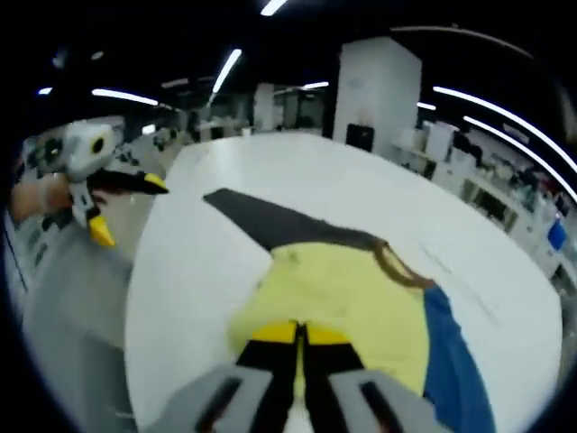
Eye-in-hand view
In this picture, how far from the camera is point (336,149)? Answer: approximately 44.5 inches
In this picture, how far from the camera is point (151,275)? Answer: approximately 10.1 inches
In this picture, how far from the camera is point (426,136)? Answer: approximately 70.4 inches
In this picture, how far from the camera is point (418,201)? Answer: approximately 22.0 inches
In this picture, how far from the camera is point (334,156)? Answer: approximately 37.2 inches
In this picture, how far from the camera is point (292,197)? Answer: approximately 19.9 inches
